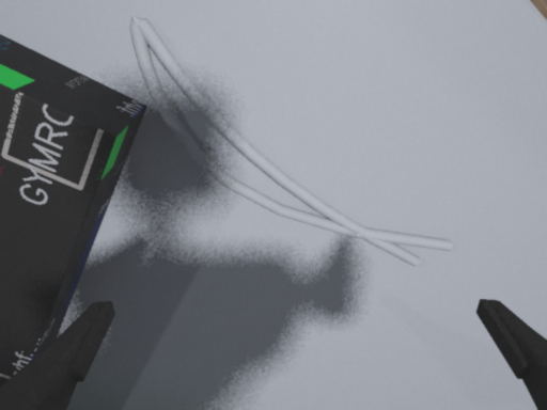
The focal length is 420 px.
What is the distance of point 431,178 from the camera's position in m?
0.18

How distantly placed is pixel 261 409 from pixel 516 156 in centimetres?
19.4

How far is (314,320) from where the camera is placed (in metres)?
0.22

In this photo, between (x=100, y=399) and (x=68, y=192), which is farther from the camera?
(x=100, y=399)

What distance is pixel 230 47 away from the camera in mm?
153

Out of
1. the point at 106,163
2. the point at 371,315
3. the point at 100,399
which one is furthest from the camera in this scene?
the point at 100,399

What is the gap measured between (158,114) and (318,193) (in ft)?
0.24

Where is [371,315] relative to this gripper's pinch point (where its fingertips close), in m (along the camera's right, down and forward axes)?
(0.045, 0.033, 0.117)

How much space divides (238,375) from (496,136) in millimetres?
178

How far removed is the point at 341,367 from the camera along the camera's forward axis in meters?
0.23

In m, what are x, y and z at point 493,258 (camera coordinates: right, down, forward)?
(0.104, 0.026, 0.198)

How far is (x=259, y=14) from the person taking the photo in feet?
0.48

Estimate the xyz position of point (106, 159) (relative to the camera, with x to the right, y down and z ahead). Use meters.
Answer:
(-0.053, -0.014, 0.132)

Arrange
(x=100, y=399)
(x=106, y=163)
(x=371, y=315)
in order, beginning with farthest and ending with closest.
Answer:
(x=100, y=399), (x=371, y=315), (x=106, y=163)

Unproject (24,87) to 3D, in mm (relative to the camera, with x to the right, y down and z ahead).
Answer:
(-75, -36, 126)

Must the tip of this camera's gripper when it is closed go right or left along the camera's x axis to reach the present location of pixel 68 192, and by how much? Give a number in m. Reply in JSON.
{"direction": "left", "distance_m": 0.072}

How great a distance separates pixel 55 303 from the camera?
160mm

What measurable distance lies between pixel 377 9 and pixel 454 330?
16.4cm

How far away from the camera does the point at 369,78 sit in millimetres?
158

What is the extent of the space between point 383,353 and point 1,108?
0.677 feet

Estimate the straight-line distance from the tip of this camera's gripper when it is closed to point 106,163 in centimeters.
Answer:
7.8

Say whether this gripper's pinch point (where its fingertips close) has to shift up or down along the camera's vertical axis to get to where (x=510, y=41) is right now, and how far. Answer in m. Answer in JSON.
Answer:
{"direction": "up", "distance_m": 0.084}

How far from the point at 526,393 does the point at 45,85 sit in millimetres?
288

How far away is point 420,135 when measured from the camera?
0.17 m

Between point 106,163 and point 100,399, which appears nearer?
point 106,163

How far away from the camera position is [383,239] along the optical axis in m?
0.19
